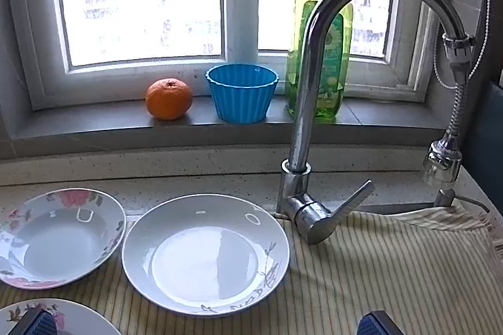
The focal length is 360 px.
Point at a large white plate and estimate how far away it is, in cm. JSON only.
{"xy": [202, 254], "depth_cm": 40.7}
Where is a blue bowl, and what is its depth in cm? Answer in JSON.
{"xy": [240, 88], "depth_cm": 49.0}
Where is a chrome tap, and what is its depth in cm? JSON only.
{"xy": [311, 217], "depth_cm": 39.8}
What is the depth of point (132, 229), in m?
0.406
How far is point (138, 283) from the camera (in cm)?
34.9
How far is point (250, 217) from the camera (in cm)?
42.8
